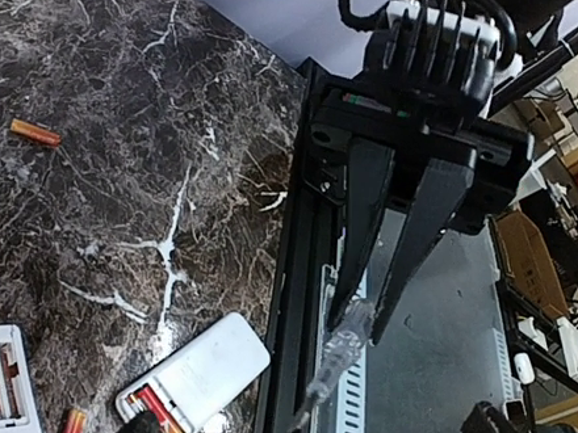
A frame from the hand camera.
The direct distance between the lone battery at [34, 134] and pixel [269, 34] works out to 485 mm.
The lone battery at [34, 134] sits 318 mm from the camera.
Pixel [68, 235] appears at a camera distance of 310 mm.
